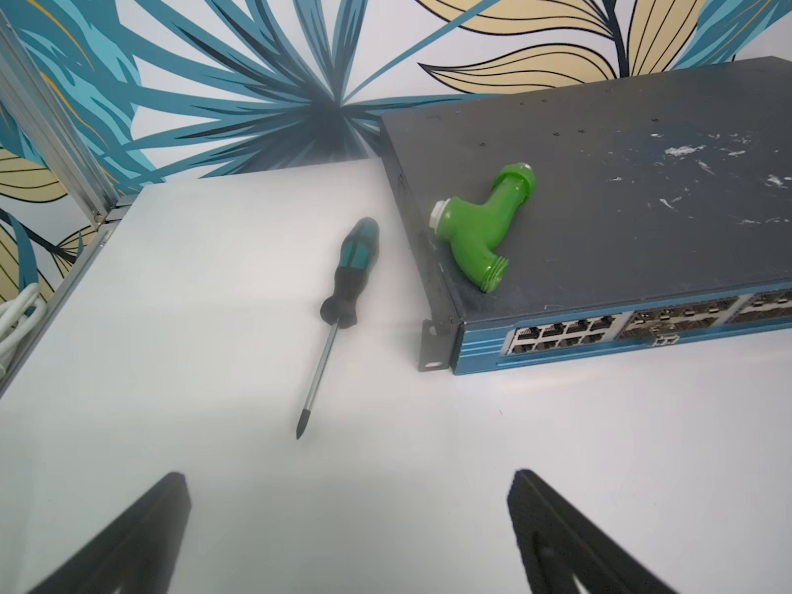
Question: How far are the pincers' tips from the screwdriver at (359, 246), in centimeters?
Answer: 17.7

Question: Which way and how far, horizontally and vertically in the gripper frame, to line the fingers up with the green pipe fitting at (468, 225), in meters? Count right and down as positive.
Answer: [+0.071, -0.034]

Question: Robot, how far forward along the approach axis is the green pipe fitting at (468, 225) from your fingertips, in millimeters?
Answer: 129

